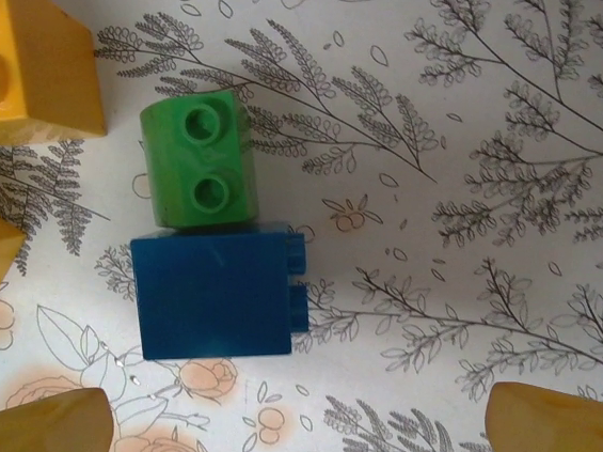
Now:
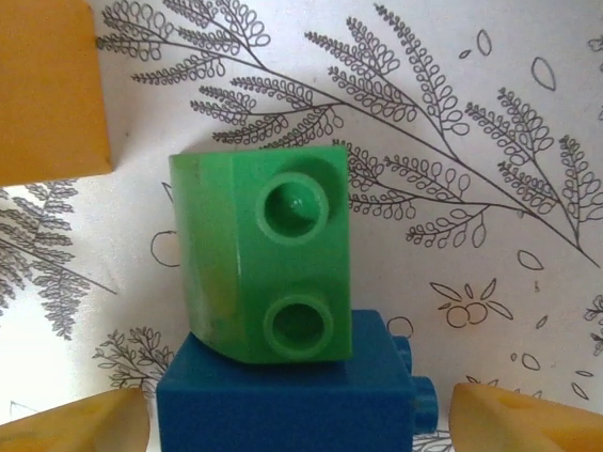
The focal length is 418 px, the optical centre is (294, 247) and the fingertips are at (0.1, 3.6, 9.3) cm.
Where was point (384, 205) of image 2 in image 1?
[285, 147]
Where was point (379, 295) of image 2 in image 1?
[289, 211]
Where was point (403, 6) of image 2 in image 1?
[285, 19]
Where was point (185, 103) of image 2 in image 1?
[151, 88]
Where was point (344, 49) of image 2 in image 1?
[250, 48]
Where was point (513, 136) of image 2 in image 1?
[365, 96]
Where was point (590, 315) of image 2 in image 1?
[436, 217]
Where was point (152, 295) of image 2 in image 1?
[134, 219]
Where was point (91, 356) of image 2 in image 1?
[93, 267]
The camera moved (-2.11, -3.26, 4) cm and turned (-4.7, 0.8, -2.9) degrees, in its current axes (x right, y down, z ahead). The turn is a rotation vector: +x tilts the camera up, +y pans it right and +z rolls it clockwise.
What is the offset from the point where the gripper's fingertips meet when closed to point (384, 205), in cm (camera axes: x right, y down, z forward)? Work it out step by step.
Match in image 1: (285, 147)
Lens distortion: small
Without the rotation = (285, 147) rotated by (4.7, -0.8, 2.9) degrees = (285, 109)
Shift in x = 285 − 384 = -99 px
Pixels from centre = 285 − 294 = -9 px
Depth = (focal length × move right − pixels from centre × move ahead) / shift = (418 × (-2.11) − (-9) × 4) / (-99) = (-881.98 − (-36)) / (-99) = -845.98 / (-99) = 8.5 cm
Right of the camera = (x − centre x) × depth / focal length = (384 − 294) × 8.5 / 418 = 1.8 cm
Down from the camera = (y − centre y) × depth / focal length = (205 − 247) × 8.5 / 418 = -0.9 cm
Offset = (right, down, depth) − fingertips = (1.8, -0.9, 8.5) − (0.1, 3.6, 9.3) = (1.7, -4.5, -0.8) cm
Between the fingers? no
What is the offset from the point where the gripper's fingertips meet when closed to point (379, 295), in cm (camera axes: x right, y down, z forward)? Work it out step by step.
Match in image 1: (289, 211)
Lens distortion: small
Without the rotation = (289, 211) rotated by (4.7, -0.8, 2.9) degrees = (286, 176)
Shift in y = 176 − 295 = -119 px
Pixels from centre = 176 − 247 = -71 px
Depth = (focal length × move down − pixels from centre × move ahead) / shift = (418 × (-3.26) − (-71) × 4) / (-119) = (-1362.68 − (-284)) / (-119) = -1078.68 / (-119) = 9.1 cm
Right of the camera = (x − centre x) × depth / focal length = (379 − 294) × 9.1 / 418 = 1.9 cm
Down from the camera = (y − centre y) × depth / focal length = (295 − 247) × 9.1 / 418 = 1.0 cm
Offset = (right, down, depth) − fingertips = (1.9, 1.0, 9.1) − (0.1, 3.6, 9.3) = (1.8, -2.6, -0.2) cm
Between the fingers? no
